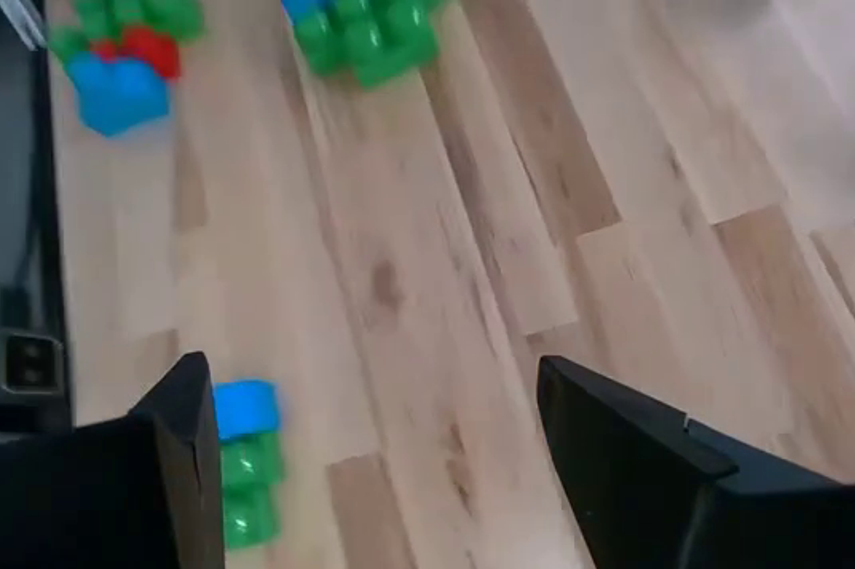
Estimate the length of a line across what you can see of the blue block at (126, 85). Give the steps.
Real size ~ 6.2 cm
Endpoints: (78, 99), (160, 76)
Size in pixels = sqrt((160 - 78)**2 + (99 - 76)**2) = 85 px
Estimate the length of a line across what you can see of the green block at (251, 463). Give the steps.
Real size ~ 2.8 cm
Endpoints: (248, 437), (254, 486)
Size in pixels = sqrt((254 - 248)**2 + (486 - 437)**2) = 49 px
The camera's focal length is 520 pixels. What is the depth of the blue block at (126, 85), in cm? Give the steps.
Distance = focal length * real size / size in pixels = 520 * 6.2 / 85 = 37.9 cm
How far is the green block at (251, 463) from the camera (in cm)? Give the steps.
Distance = focal length * real size / size in pixels = 520 * 2.8 / 49 = 29.7 cm
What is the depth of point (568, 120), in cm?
33.8
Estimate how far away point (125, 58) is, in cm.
40.3
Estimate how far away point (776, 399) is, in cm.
27.3
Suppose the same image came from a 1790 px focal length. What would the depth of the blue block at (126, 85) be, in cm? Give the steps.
Distance = focal length * real size / size in pixels = 1790 * 6.2 / 85 = 130.6 cm
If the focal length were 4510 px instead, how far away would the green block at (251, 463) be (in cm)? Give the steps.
Distance = focal length * real size / size in pixels = 4510 * 2.8 / 49 = 257.7 cm
